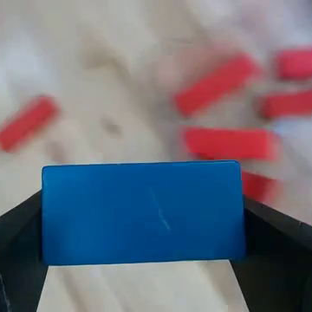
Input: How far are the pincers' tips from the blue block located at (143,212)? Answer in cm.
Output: 2.6
